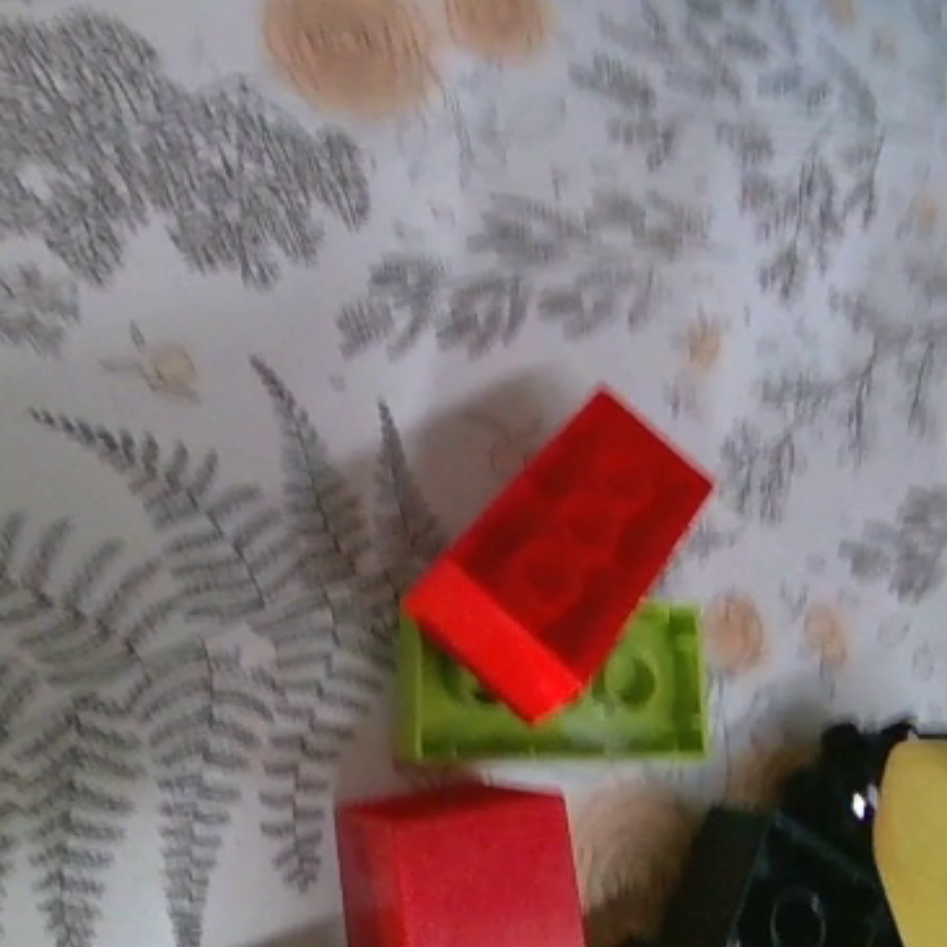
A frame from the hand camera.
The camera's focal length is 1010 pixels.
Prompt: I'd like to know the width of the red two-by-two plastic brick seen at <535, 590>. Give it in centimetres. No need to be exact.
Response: Around 3 cm.

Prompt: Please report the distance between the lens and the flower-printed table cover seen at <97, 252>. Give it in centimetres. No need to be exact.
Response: Around 20 cm.

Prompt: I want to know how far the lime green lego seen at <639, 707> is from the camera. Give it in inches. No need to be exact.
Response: Around 8 in.

